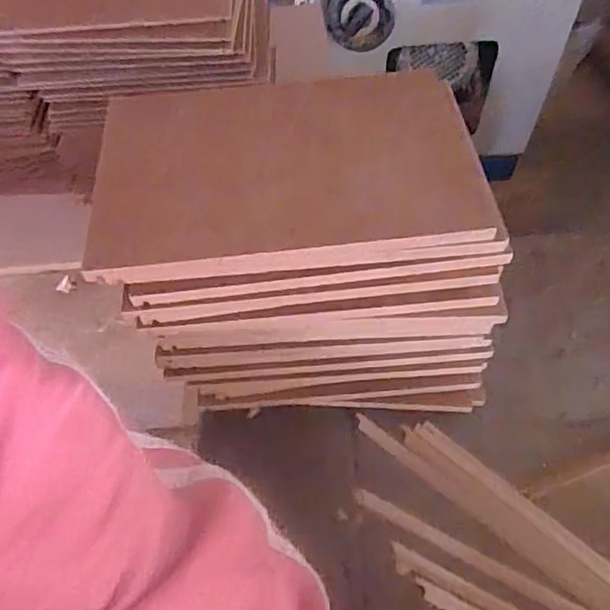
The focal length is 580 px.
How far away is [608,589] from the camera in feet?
1.31

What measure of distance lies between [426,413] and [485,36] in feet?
3.00

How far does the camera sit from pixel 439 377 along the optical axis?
1.372 feet

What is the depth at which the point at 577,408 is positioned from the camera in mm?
449

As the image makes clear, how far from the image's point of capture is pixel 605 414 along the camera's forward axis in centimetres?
44.6

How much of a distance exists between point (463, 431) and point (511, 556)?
0.08m

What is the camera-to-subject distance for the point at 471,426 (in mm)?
449

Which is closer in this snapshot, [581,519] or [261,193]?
[261,193]

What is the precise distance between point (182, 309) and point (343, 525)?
0.670 ft

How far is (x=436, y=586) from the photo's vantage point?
1.338ft

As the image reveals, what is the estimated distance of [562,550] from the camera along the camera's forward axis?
413 mm

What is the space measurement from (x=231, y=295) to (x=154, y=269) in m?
0.04

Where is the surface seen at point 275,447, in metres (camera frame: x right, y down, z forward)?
(-0.021, 0.095, 0.443)

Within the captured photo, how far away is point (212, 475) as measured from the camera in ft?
0.99

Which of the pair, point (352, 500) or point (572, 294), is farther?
point (572, 294)

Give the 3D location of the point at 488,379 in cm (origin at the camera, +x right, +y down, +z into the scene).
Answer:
(13.7, 5.0, 45.6)

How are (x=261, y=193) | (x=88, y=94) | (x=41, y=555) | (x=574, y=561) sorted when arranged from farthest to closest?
1. (x=88, y=94)
2. (x=574, y=561)
3. (x=261, y=193)
4. (x=41, y=555)

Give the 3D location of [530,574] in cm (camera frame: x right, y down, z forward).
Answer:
(14.0, 16.0, 40.8)

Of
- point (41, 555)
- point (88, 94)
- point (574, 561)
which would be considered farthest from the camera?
point (88, 94)

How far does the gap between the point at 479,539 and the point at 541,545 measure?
3.9cm

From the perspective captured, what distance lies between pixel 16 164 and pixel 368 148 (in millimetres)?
507

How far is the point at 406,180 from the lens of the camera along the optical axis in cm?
29.1

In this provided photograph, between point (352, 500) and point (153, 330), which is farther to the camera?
point (352, 500)
